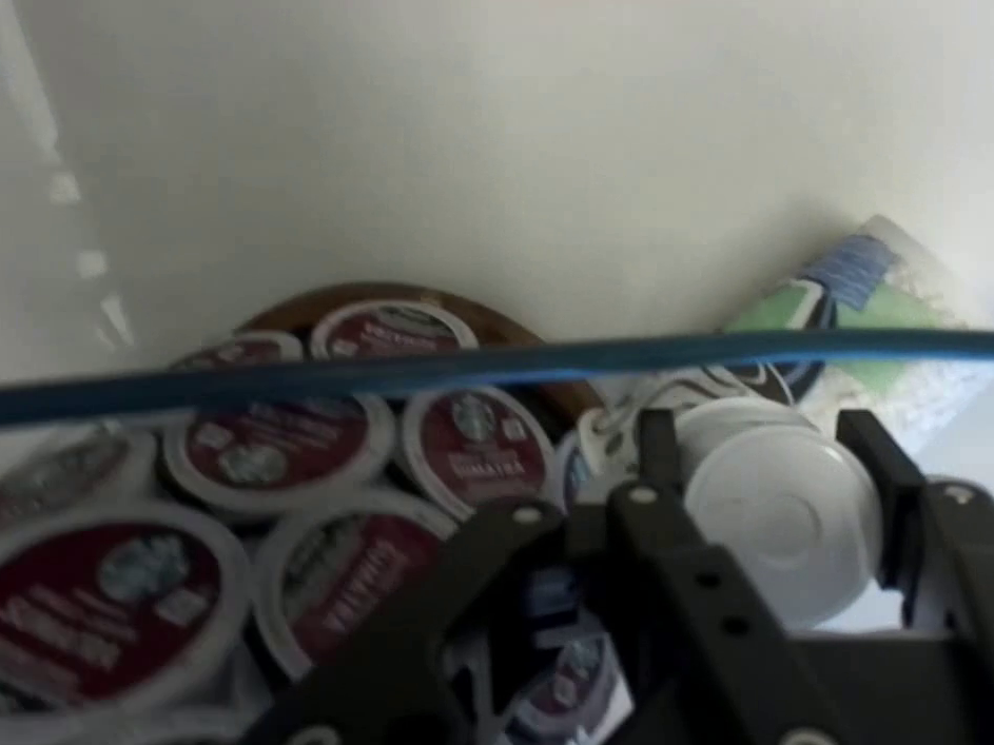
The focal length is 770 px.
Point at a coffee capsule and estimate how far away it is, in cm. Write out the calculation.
Position in the image: (785, 518)
Opposite edges: (697, 406), (864, 590)
Size in pixels = √((864 − 697)² + (590 − 406)²) = 248 px
Real size ≈ 4.8 cm
Depth = focal length × real size ÷ size in pixels = 770 × 4.8 ÷ 248 = 14.9 cm
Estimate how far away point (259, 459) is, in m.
0.177
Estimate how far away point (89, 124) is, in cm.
28.8
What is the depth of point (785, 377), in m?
0.199
